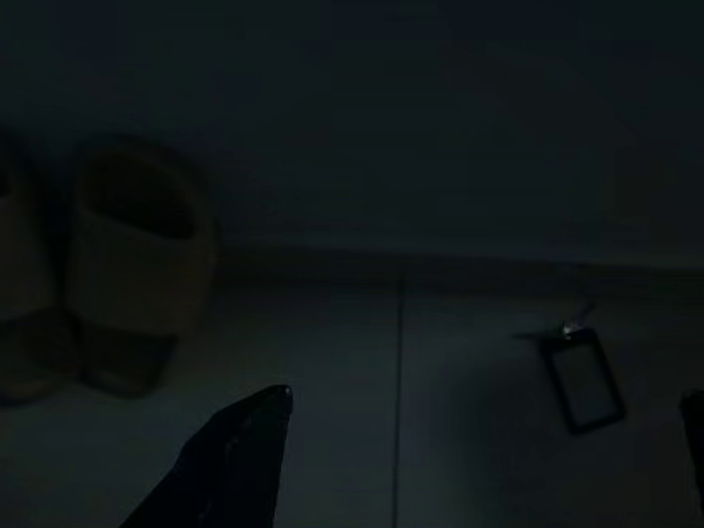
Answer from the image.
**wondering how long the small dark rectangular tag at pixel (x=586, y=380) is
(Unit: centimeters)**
11.0 centimeters.

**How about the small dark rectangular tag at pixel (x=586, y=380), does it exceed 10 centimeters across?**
Nope.

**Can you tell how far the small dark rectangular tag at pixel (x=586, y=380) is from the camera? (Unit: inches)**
28.2 inches.

